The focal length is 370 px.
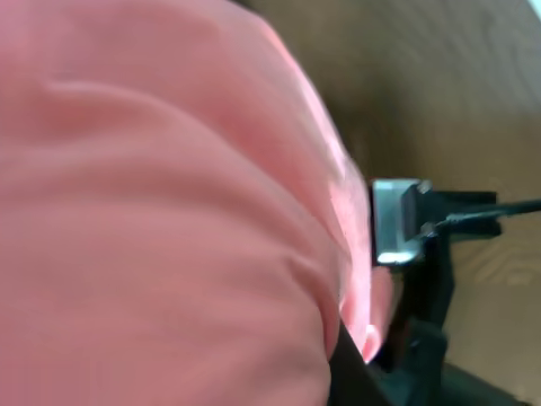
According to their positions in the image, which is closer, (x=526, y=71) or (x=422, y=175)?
(x=422, y=175)

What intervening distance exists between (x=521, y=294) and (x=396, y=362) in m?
0.545

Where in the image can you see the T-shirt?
[111, 226]

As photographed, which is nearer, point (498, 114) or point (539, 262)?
point (498, 114)

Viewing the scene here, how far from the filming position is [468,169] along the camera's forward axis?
374 millimetres

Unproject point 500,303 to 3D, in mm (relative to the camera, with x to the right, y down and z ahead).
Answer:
(313, 137, 474)

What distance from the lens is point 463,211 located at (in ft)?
0.480

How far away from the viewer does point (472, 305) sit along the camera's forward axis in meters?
0.418

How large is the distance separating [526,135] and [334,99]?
14.81 inches

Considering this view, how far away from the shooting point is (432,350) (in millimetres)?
105

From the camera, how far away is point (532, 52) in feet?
1.463

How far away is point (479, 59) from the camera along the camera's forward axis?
36.3 cm

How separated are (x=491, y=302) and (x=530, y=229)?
0.478 feet

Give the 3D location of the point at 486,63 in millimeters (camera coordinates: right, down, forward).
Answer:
(229, -148, 372)

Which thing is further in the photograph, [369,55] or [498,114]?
[498,114]

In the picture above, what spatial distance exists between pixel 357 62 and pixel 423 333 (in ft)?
0.662

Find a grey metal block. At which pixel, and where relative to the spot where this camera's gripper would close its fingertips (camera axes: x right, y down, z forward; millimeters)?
(398,220), offset (49, -27, 57)

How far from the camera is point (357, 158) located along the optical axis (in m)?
0.266

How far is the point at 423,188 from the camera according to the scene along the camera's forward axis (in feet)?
0.505
